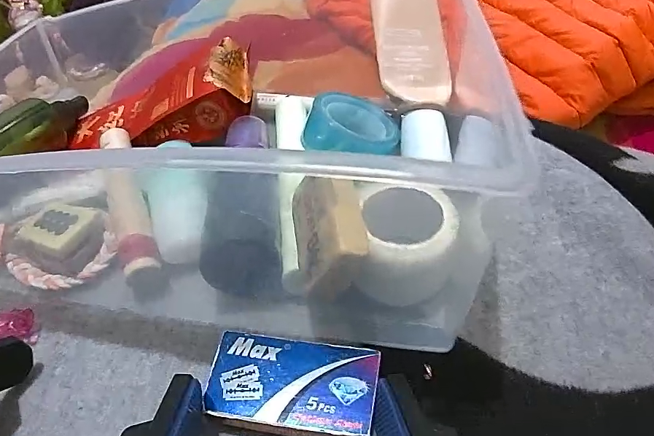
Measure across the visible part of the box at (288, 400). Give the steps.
Actual span ≈ 2.7 cm
Opposite edges: (284, 435), (297, 340)
Apparent span = √((297 − 284)² + (435 − 340)²) = 96 px
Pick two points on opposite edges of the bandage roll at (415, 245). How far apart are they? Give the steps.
Actual span ≈ 1.9 cm
Opposite edges: (369, 244), (453, 247)
Apparent span = √((453 − 369)² + (247 − 244)²) = 84 px
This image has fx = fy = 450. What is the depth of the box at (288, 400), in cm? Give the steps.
Depth = focal length × actual span / apparent span = 450 × 2.7 / 96 = 12.7 cm
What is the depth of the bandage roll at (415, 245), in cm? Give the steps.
Depth = focal length × actual span / apparent span = 450 × 1.9 / 84 = 10.2 cm
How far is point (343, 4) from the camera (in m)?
0.189
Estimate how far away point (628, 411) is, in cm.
10.8
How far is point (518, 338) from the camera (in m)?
0.132
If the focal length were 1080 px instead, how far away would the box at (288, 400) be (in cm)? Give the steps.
Depth = focal length × actual span / apparent span = 1080 × 2.7 / 96 = 30.4 cm
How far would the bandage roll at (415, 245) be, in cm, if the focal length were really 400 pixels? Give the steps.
Depth = focal length × actual span / apparent span = 400 × 1.9 / 84 = 9.0 cm
